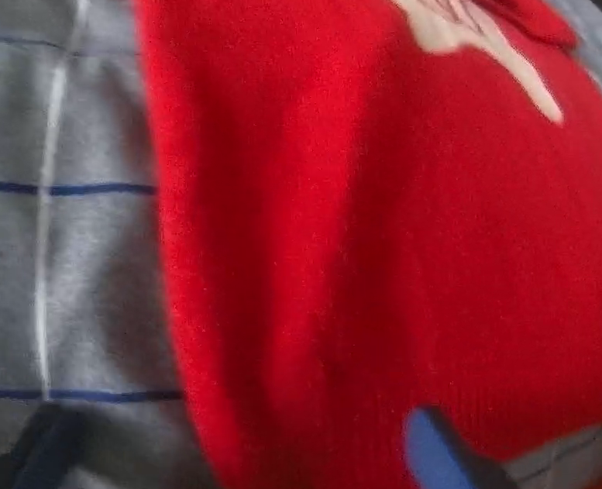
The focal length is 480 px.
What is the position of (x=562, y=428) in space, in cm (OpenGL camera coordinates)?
(9.6, -6.3, -14.3)

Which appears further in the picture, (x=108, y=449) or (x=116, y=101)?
(x=116, y=101)

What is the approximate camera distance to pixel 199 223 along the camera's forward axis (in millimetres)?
105

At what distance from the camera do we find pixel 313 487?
3.95 inches

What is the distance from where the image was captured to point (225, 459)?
0.091 metres

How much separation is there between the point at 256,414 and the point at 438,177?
0.301ft

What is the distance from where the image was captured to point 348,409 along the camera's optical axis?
107 mm

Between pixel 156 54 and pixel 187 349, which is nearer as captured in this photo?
pixel 187 349

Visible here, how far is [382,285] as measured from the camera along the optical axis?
12.2 cm

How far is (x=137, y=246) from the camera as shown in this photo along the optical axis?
10.1cm

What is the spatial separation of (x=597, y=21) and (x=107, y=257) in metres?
0.633

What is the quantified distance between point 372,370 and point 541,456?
9.4 cm

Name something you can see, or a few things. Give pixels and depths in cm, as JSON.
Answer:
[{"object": "red T-shirt", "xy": [400, 232], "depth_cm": 13.0}]

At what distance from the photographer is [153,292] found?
0.323ft

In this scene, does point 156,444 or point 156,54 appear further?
point 156,54

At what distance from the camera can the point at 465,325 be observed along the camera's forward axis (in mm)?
129

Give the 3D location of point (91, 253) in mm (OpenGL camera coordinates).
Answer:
(-45, -2, -96)

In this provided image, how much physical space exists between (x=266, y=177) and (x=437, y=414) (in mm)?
70
